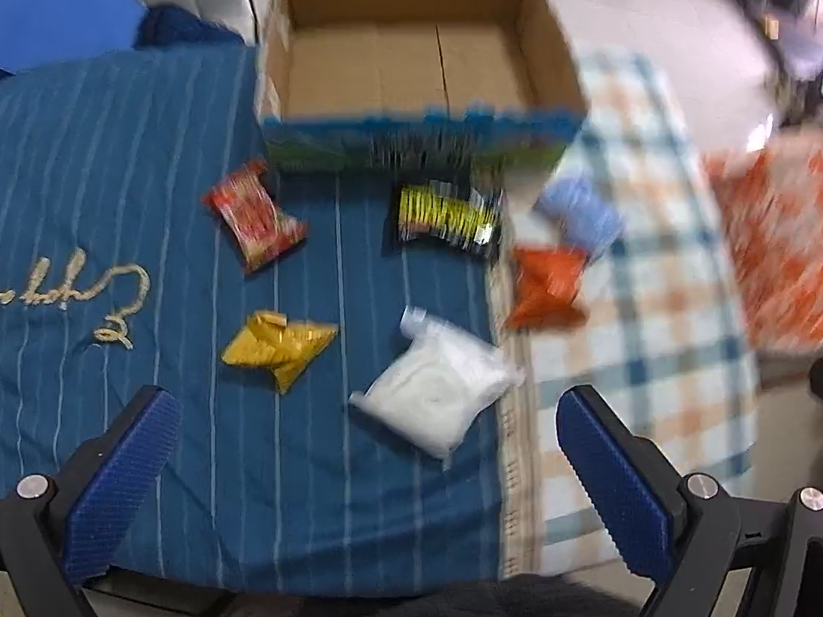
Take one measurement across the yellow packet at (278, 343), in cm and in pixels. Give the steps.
True span ≈ 7.1 cm
Edges: (247, 319), (307, 365)
Span in pixels = √((307 - 247)² + (365 - 319)²) = 76 px
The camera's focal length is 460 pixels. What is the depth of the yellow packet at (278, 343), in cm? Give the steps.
Depth = focal length · true span / span in pixels = 460 · 7.1 / 76 = 43.0 cm
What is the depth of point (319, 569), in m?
0.349
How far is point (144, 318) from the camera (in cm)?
43.9
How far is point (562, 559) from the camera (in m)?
0.354
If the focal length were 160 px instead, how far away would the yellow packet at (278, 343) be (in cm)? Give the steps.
Depth = focal length · true span / span in pixels = 160 · 7.1 / 76 = 14.9 cm
